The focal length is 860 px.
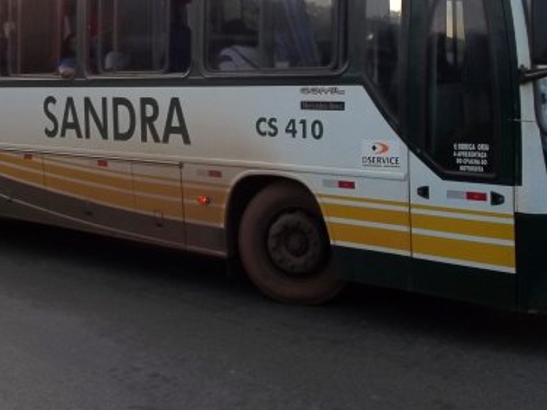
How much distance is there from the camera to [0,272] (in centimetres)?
812

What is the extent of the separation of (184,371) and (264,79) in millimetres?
2329

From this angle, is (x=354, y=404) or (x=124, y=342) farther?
(x=124, y=342)

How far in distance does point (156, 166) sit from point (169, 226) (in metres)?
0.52

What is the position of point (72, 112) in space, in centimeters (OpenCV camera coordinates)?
(-190, -87, 804)

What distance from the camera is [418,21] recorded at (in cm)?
548

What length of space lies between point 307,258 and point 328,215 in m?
0.51

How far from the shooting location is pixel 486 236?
5299 millimetres

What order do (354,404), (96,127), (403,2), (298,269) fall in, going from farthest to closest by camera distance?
(96,127), (298,269), (403,2), (354,404)

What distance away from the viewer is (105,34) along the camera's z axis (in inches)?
302

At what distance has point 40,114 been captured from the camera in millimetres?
8425

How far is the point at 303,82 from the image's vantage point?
6162 millimetres

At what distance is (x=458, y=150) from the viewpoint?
536 cm

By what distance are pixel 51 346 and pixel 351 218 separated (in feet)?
7.21

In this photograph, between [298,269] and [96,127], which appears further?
[96,127]

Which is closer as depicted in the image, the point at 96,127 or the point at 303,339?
the point at 303,339

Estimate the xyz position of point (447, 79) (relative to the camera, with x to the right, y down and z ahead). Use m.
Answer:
(1.10, -0.79, 5.39)

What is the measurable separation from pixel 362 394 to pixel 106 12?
4.46m

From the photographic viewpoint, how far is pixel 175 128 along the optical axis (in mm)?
7103

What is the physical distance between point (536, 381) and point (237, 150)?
9.19 ft

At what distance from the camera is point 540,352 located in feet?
18.1

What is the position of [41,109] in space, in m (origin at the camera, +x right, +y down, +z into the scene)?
(-2.29, -0.94, 8.40)

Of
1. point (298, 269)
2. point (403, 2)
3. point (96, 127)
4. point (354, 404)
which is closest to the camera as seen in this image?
point (354, 404)
